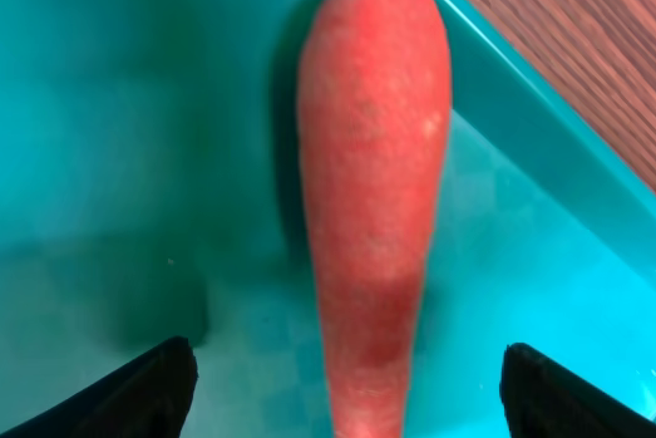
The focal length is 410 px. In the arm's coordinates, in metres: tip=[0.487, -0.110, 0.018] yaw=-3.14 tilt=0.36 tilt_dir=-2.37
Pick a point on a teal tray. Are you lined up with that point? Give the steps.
Teal tray: pixel (127, 241)
Going straight down, the gripper lands at: (345, 360)
Gap right in the picture ≈ -0.049 m
Gap up in the picture ≈ 0.026 m
Picture right, in the arm's axes = (cos(yaw), sin(yaw)) = (cos(-3.14), sin(-3.14)) = (-1.000, -0.002)
Picture up, in the arm's axes = (-sin(yaw), cos(yaw)) = (0.002, -1.000)
Move = gap right × picture right + gap up × picture up = -0.049 × (-1.000, -0.002) + 0.026 × (0.002, -1.000) = (0.049, -0.026) m
Goal = tip + move = (0.487, -0.110) + (0.049, -0.026) = (0.536, -0.136) m
Distance to move = √(0.049² + (-0.026)²) = 0.055 m
Lined up (within 0.02 m)? 0.055 ≥ 0.02, so no
